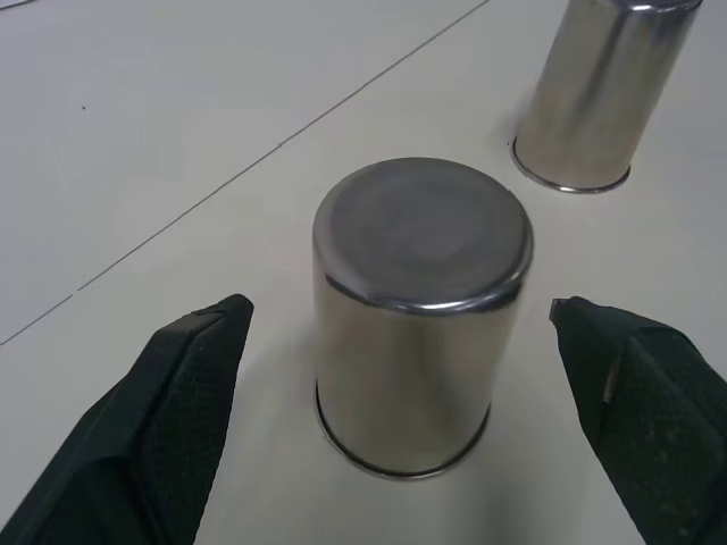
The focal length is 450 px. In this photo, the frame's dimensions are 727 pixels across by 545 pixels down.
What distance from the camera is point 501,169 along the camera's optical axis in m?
0.222

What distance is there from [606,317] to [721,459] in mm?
30

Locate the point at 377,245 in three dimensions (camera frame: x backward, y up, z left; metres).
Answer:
(-0.094, 0.006, -0.003)

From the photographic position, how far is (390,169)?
108 millimetres

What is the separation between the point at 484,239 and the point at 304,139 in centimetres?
16.7

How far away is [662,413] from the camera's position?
0.210 ft

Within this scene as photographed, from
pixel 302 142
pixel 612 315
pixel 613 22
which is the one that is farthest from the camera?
pixel 302 142

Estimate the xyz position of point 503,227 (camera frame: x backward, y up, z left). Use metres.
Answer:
(-0.097, 0.010, -0.030)

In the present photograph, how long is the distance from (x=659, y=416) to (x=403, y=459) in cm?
7.8

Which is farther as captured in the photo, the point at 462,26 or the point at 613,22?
the point at 462,26

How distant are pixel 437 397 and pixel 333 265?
0.141 feet

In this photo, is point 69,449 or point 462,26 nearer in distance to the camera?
point 69,449

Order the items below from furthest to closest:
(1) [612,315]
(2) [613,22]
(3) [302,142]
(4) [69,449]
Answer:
(3) [302,142] > (2) [613,22] > (1) [612,315] > (4) [69,449]

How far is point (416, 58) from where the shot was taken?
28.2cm

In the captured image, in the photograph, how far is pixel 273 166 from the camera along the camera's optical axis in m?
0.225

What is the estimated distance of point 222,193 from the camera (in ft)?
0.699

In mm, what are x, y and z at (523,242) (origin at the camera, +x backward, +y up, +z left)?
(-96, 7, -34)

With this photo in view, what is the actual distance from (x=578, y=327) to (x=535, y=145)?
157 millimetres

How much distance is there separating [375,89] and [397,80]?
1.6 cm

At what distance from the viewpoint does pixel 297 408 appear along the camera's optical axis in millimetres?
141

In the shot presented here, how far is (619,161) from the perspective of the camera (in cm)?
20.9

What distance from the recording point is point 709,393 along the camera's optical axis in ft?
0.199

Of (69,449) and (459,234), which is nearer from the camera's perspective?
(69,449)
